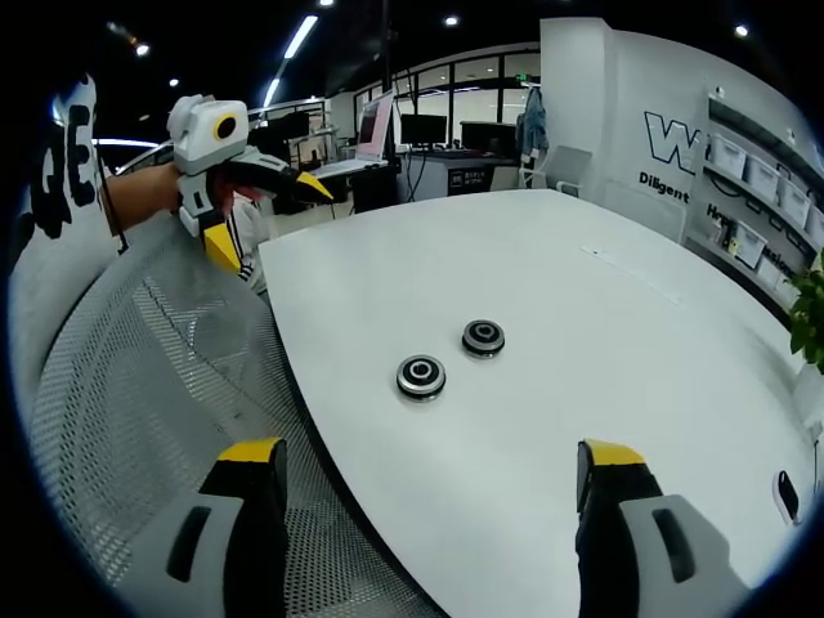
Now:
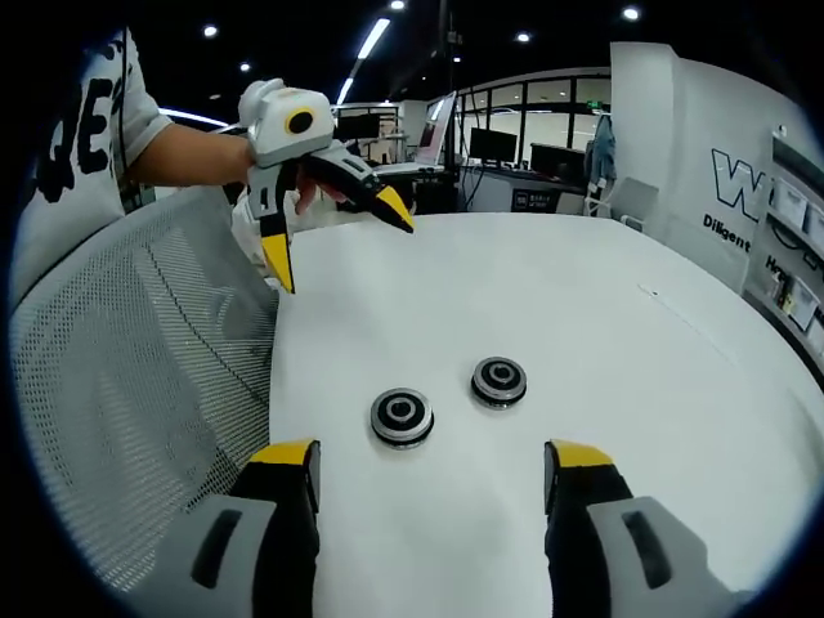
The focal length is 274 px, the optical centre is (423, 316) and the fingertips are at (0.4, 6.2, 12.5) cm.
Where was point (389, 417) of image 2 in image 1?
[413, 377]
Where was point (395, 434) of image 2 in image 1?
[420, 389]
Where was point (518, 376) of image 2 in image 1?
[497, 332]
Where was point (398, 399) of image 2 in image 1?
[417, 363]
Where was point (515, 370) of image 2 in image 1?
[494, 327]
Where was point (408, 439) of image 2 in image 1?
[431, 391]
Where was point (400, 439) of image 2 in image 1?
[425, 392]
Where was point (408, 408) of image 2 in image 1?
[426, 368]
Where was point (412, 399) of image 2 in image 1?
[427, 362]
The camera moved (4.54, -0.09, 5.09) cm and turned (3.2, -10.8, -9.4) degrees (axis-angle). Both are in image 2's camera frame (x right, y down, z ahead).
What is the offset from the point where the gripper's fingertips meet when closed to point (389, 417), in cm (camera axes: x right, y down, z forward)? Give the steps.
In image 1: (413, 377)
Lens distortion: small
Without the rotation = (413, 377) rotated by (-3.2, 10.8, 9.4) degrees = (454, 396)
Parallax in x = 454 - 389 = 65 px
Pixels from centre = 454 - 423 = 31 px
Depth = (focal length · move right - pixels from centre · move ahead) / parallax = (274 · 4.54 - 31 · 5.09) / 65 = (1243.96 - 157.79) / 65 = 1086.17 / 65 = 16.7 cm
Right of the camera ≈ -2.2 cm
Down from the camera ≈ 6.5 cm
From the fingertips = (right, down, depth) - fingertips = (-2.2, 6.5, 16.7) - (0.4, 6.2, 12.5) = (-2.6, 0.3, 4.2) cm
Would closing now pinch that exact spot? no
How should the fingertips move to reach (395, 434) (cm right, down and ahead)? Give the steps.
In image 1: (420, 389)
Lens distortion: small
Without the rotation = (420, 389) rotated by (-3.2, 10.8, 9.4) degrees = (459, 409)
Parallax in x = 459 - 395 = 64 px
Pixels from centre = 459 - 423 = 36 px
Depth = (focal length · move right - pixels from centre · move ahead) / parallax = (274 · 4.54 - 36 · 5.09) / 64 = (1243.96 - 183.24) / 64 = 1060.72 / 64 = 16.6 cm
Right of the camera ≈ -1.8 cm
Down from the camera ≈ 7.7 cm
From the fingertips = (right, down, depth) - fingertips = (-1.8, 7.7, 16.6) - (0.4, 6.2, 12.5) = (-2.2, 1.5, 4.1) cm
Would closing now pinch that exact spot? no
